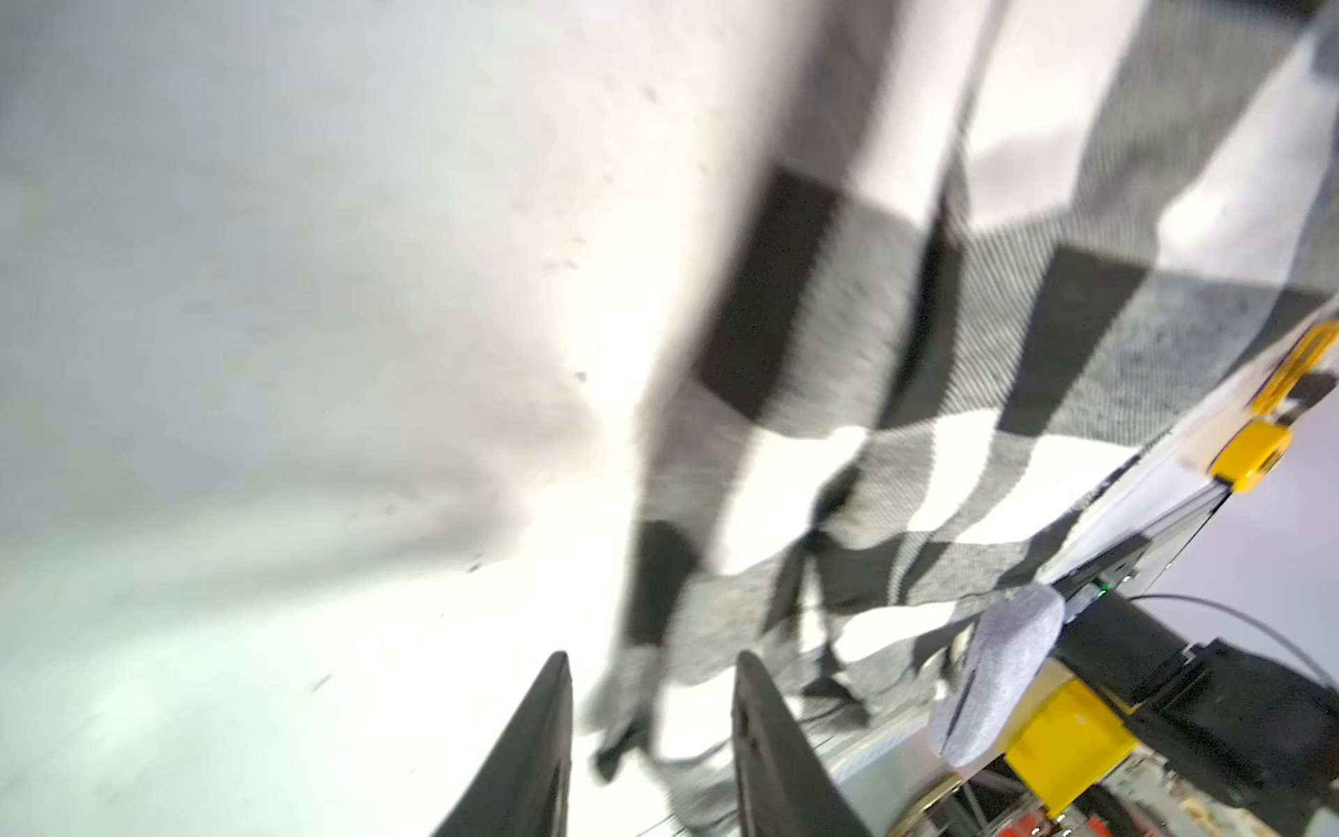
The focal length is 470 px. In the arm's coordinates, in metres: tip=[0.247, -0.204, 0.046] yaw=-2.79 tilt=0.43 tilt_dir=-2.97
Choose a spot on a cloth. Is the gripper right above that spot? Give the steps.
Cloth: at (1039, 234)
Spot straight below the gripper: (601, 559)
Gap right in the picture ≈ 0.086 m
Gap up in the picture ≈ 0.073 m
Picture right, in the arm's axes = (cos(yaw), sin(yaw)) = (cos(-2.79), sin(-2.79)) = (-0.939, -0.344)
Picture up, in the arm's axes = (-sin(yaw), cos(yaw)) = (0.344, -0.939)
Move = gap right × picture right + gap up × picture up = 0.086 × (-0.939, -0.344) + 0.073 × (0.344, -0.939) = (-0.056, -0.098) m
Goal = tip + move = (0.247, -0.204) + (-0.056, -0.098) = (0.191, -0.302) m
Distance to move = √((-0.056)² + (-0.098)²) = 0.113 m
Lined up (within 0.02 m)? 0.113 ≥ 0.02, so no
